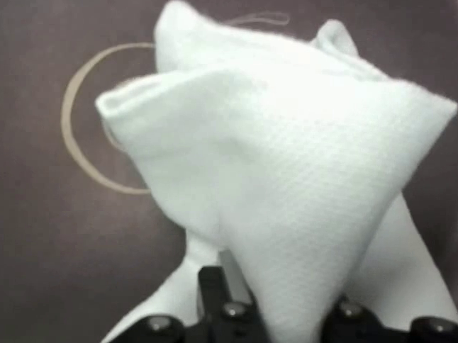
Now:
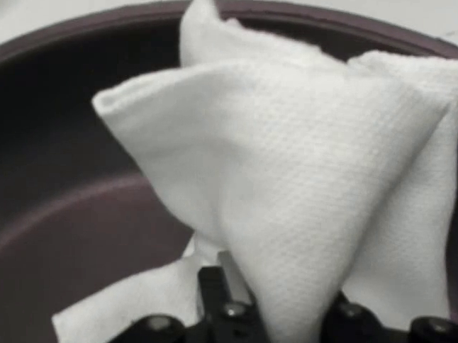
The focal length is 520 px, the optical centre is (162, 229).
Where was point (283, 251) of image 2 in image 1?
moved
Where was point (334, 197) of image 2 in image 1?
moved
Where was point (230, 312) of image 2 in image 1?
on the gripper
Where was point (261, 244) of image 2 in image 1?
moved
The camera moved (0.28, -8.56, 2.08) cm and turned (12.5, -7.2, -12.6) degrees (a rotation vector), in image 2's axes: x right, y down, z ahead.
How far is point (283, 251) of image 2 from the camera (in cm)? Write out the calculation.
In image 1: it moved, so can't triangulate
Estimated depth: about 12.8 cm
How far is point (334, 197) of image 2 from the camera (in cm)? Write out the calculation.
In image 1: it moved, so can't triangulate
Estimated depth: about 12.3 cm
